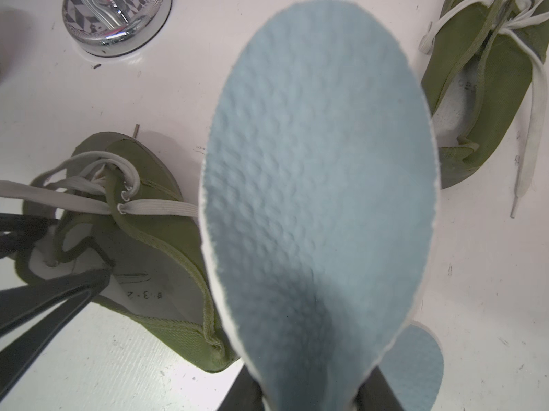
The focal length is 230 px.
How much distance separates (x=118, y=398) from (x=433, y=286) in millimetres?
308

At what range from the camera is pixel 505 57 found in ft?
0.710

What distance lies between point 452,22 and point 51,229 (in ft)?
1.250

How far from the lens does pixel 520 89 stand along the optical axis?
20.9 cm

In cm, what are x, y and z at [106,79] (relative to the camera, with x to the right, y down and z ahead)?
(-22.5, -15.7, 32.6)

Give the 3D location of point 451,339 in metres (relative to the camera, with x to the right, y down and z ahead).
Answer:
(0.151, 0.107, 0.186)

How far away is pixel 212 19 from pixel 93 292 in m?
0.339

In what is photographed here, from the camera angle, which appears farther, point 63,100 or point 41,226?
point 63,100

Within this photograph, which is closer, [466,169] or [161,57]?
[466,169]

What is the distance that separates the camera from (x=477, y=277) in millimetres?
195

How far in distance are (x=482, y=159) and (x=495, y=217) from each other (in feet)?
0.175

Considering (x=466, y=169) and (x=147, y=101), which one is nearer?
(x=466, y=169)

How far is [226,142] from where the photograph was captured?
2.21 inches

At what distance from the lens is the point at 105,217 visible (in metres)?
0.184

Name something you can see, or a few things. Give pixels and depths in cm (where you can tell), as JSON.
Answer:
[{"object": "light blue insole", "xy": [316, 185], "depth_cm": 5.7}, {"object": "shoe", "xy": [161, 228]}]

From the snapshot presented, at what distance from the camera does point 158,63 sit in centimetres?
32.0

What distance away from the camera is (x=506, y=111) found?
206mm

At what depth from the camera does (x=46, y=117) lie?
1.062 feet
